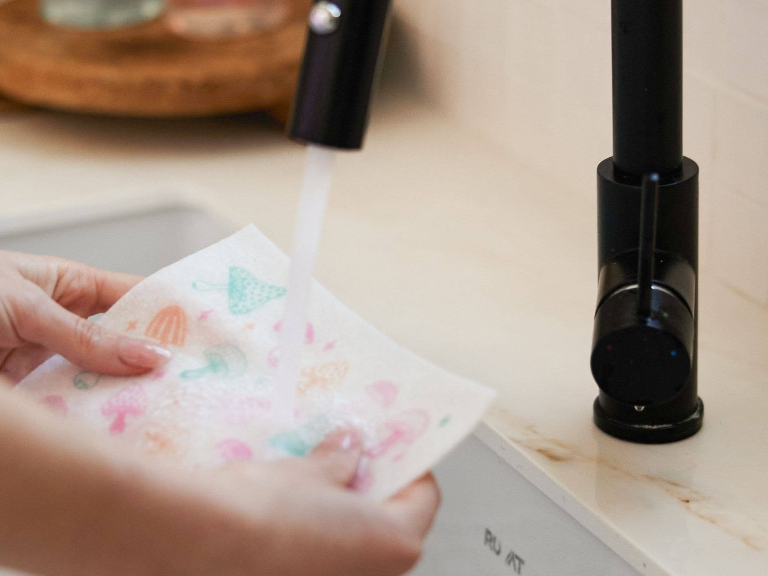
- distance from camera to the faucet lever handle (centimeters): 121
- distance from camera to the round wooden tray (centimeters): 175
- the faucet lever handle end-to-end length (centimeters): 8
